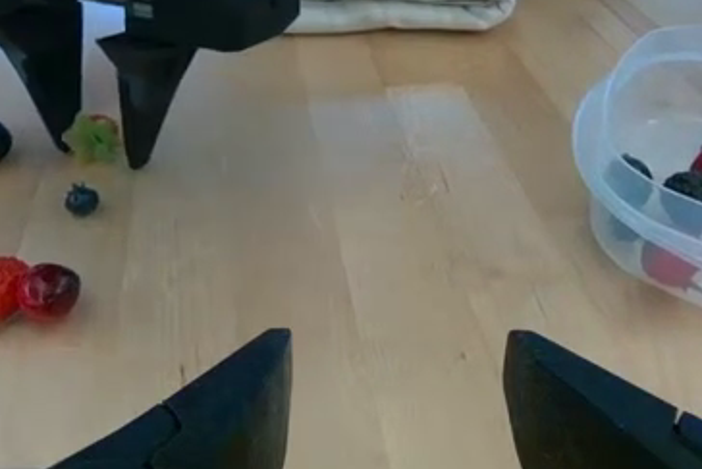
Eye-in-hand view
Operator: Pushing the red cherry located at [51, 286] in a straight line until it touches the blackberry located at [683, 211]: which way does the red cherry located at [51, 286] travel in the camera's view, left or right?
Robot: right
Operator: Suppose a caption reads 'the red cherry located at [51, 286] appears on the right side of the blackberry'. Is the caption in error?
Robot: yes
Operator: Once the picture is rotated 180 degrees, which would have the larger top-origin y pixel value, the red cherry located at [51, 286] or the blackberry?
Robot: the blackberry
